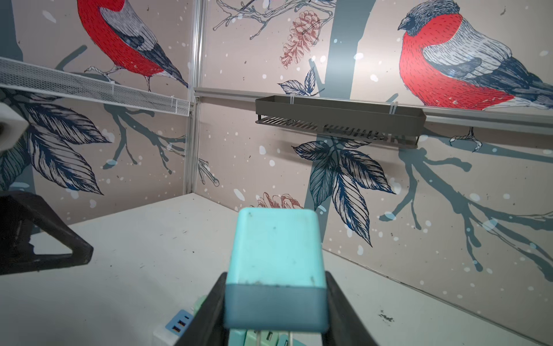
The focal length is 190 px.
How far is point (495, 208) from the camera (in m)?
0.448
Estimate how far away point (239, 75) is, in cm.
75.2
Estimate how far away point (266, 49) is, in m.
0.693
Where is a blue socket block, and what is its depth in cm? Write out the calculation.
Pixel: (275, 290)
Edges: (229, 268), (324, 271)
Size in the image = sqrt((324 - 229)^2 + (271 - 268)^2) = 95 px
Actual size ≈ 3.9 cm
Distance = focal length * actual size / size in the image = 190 * 3.9 / 95 = 7.8 cm
